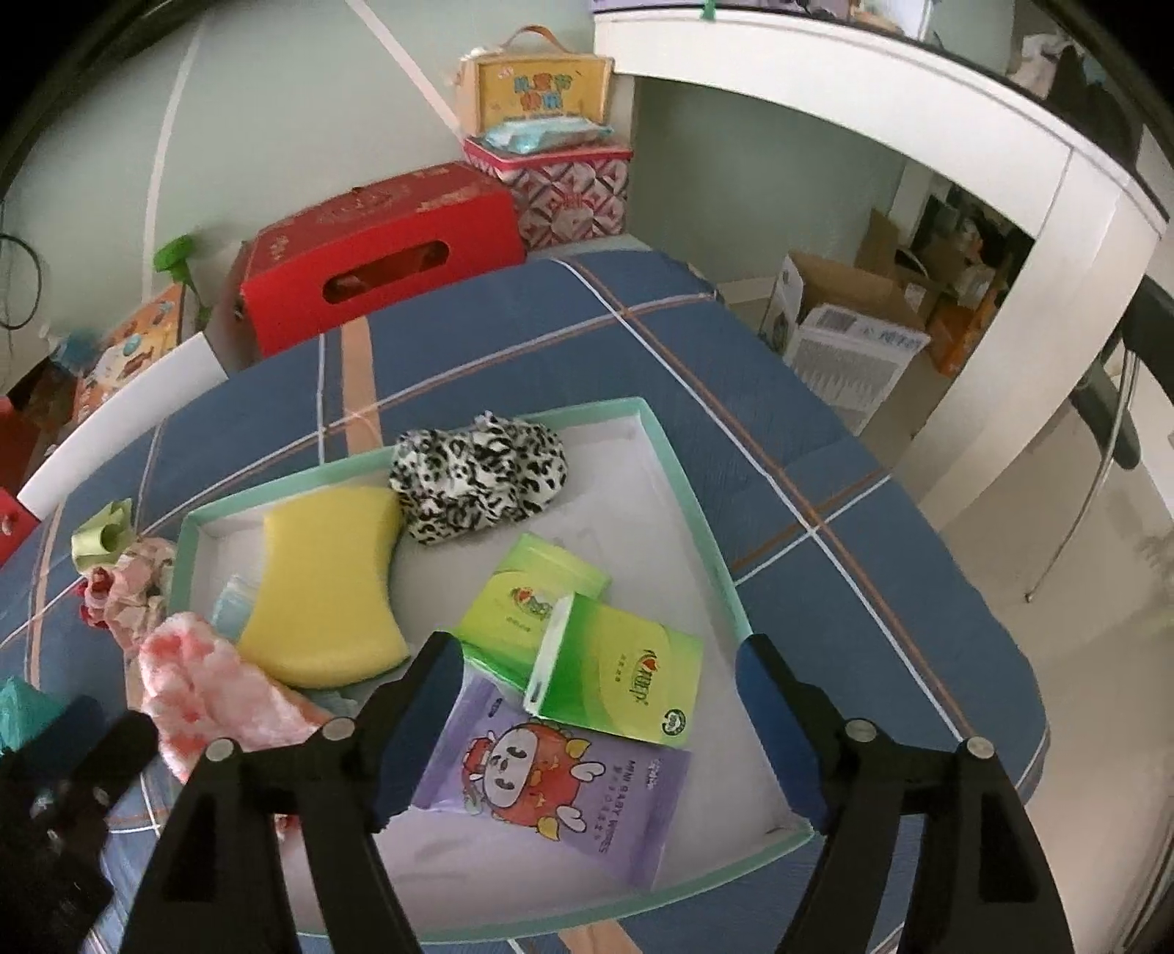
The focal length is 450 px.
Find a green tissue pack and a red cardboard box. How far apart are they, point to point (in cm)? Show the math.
Green tissue pack: pixel (503, 627), depth ≈ 17.7 cm
Red cardboard box: pixel (393, 240), depth ≈ 39.2 cm
Difference in the image plane ≈ 39.6 cm
Depth difference = 39.2 - 17.7 = 21.5 cm
Straight-line distance = √(difference in the image plane² + depth difference²) = √(39.6² + 21.5²) = 45.1 cm
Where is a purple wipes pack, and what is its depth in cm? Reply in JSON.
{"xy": [596, 793], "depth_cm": 14.6}
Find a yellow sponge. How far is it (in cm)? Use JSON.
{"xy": [320, 627], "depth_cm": 15.3}
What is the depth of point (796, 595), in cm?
21.1
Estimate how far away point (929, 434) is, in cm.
32.9
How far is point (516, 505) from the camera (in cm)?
21.3
